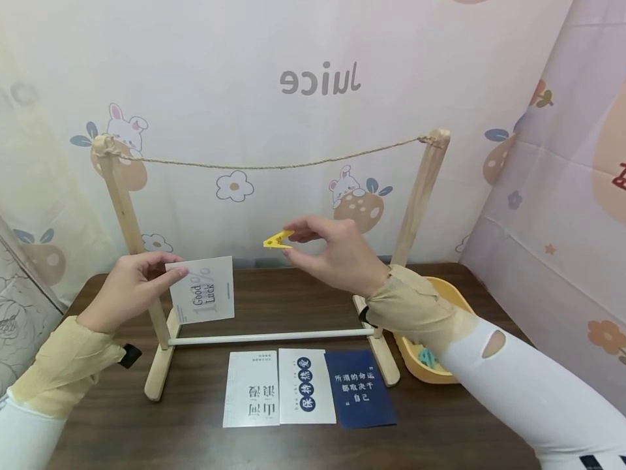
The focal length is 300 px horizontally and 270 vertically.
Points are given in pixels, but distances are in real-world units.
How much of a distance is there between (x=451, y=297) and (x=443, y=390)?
20.3 cm

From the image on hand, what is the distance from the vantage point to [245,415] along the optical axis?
0.496 meters

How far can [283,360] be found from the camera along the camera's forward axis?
1.927 ft

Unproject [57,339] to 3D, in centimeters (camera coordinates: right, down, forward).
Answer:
(-28.5, 13.0, 30.8)

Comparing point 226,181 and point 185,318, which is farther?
point 226,181

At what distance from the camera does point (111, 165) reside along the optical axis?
33.8 cm

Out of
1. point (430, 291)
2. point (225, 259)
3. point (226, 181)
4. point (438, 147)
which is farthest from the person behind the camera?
point (226, 181)

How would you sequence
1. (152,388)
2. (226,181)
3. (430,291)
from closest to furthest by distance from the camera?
(430,291), (152,388), (226,181)

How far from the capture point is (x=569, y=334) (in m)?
0.605

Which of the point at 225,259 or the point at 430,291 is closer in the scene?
the point at 430,291

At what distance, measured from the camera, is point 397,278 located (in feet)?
1.123

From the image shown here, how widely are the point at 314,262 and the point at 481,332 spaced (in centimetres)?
18.6

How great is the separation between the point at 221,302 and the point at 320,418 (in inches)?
10.58

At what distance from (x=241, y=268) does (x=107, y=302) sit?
1.719 feet

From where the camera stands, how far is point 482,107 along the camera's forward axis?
2.158 ft

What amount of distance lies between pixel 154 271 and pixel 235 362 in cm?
27.5

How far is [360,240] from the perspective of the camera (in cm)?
35.6

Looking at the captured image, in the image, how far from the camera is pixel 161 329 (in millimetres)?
540

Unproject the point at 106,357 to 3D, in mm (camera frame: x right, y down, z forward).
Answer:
(-241, 159, 329)

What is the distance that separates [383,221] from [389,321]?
48.3cm

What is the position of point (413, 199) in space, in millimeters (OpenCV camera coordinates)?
(138, -54, 443)

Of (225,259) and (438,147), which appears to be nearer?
(438,147)

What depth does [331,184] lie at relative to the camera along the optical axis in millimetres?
685
